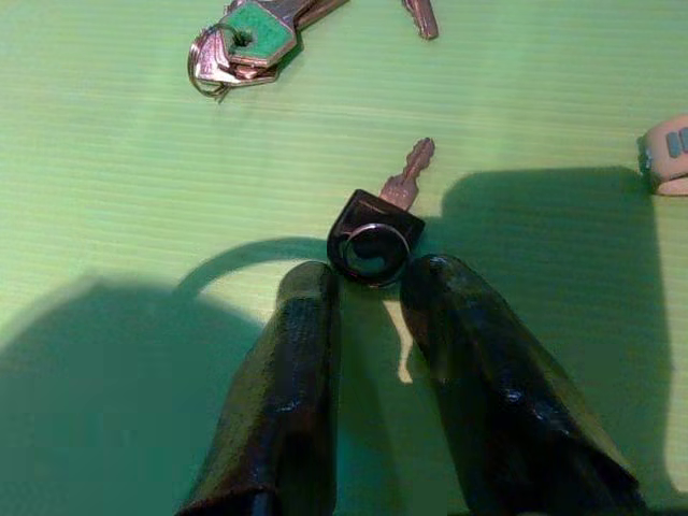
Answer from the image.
| the small black-headed key located at x=375, y=240 compared to the spot at pixel x=274, y=355, nearer | the spot at pixel x=274, y=355 |
| the spot at pixel x=590, y=321 compared to the green-headed key located at x=244, y=37, nearer | the spot at pixel x=590, y=321 |
| depth of the spot at pixel x=458, y=99 | 113 mm |
| the spot at pixel x=274, y=355–the spot at pixel x=590, y=321 distance | 72 mm |
| the spot at pixel x=539, y=153 distance to camera | 107 mm |
| distance camera to the spot at pixel x=116, y=313 | 114 mm |
